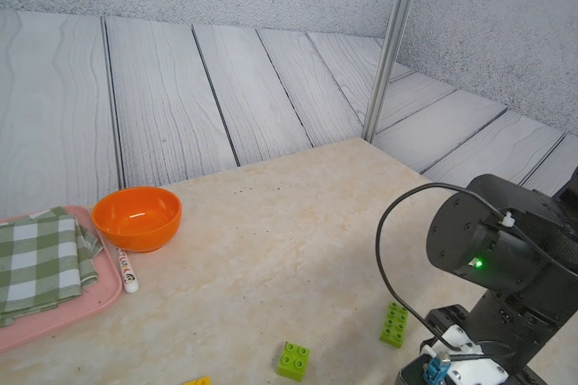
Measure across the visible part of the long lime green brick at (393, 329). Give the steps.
Physical span: about 6.0 cm
Endpoints: (390, 344), (400, 305)
Span in pixels = sqrt((400 - 390)^2 + (344 - 305)^2) = 40 px
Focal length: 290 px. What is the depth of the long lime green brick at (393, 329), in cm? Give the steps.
Depth = focal length * physical span / span in pixels = 290 * 6.0 / 40 = 43.5 cm
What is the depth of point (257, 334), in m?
0.374
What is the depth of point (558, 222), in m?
0.178
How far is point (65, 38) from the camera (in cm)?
38.9
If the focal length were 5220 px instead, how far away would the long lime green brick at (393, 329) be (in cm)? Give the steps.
Depth = focal length * physical span / span in pixels = 5220 * 6.0 / 40 = 783.0 cm
